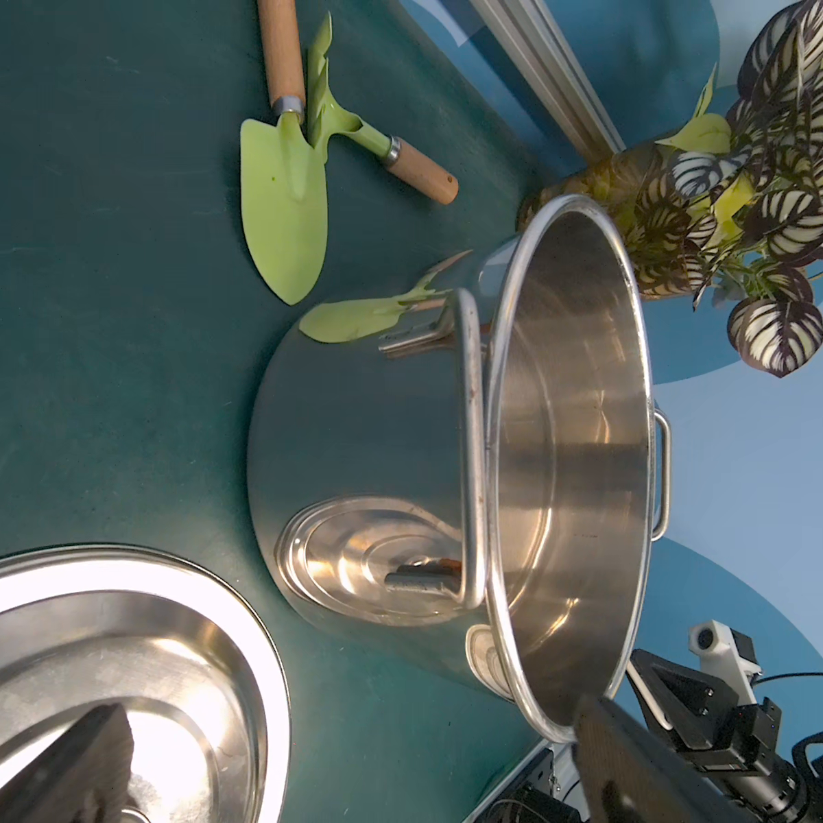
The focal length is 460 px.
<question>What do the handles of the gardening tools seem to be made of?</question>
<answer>They look like wood.</answer>
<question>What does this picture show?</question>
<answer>It shows a big polished pot on a green tabletop, surrounded by small gardening tools, a round metal dish or lid, a leafy plant and some robotic equipment.</answer>
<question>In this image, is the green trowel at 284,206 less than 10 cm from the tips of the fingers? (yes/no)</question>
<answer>no</answer>
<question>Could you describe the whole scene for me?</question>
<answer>A large shiny metal pot stands on a dark green surface, with a round metal lid or dish and a pair of green garden hand tools beside it. Leafy plants with striped foliage are set against a blue patterned wall. Black robotic equipment with a small white camera-like device is also in view, and dark gripper fingers show at the edge.</answer>
